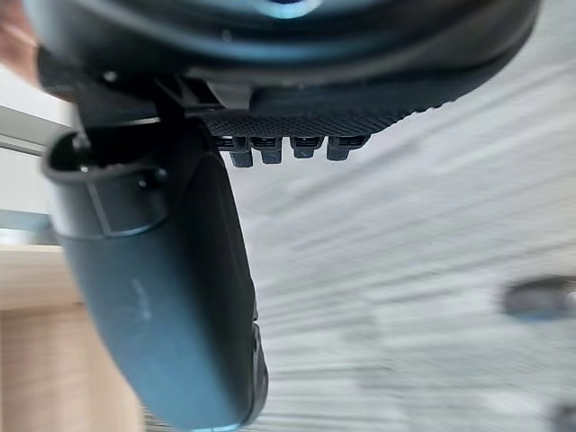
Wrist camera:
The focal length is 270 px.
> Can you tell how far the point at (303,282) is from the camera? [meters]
0.723 meters, roughly.
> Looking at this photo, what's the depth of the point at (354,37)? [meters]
About 0.050 meters from the camera.
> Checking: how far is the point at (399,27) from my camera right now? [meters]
0.051 meters.
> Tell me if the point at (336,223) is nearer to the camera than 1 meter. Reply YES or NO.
YES
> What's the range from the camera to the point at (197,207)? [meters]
That's 0.053 meters.
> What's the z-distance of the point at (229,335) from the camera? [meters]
Roughly 0.061 meters.
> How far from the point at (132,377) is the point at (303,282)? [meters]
roughly 0.677 meters
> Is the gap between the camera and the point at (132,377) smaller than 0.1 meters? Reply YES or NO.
YES
